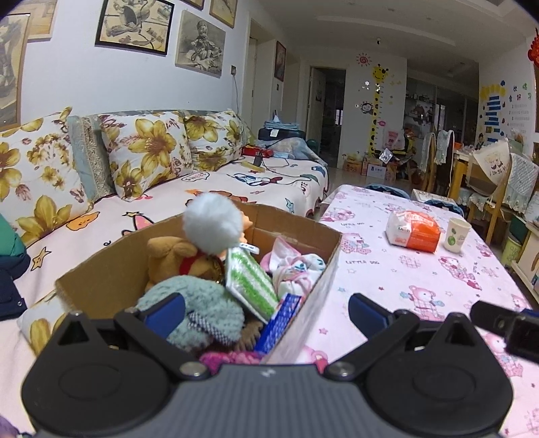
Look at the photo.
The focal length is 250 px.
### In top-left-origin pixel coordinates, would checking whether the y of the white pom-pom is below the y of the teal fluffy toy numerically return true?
yes

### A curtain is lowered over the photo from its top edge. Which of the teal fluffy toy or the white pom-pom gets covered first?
the white pom-pom

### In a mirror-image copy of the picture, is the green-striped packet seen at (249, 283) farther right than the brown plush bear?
no

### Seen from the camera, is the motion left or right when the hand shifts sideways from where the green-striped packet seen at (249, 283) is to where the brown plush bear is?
left

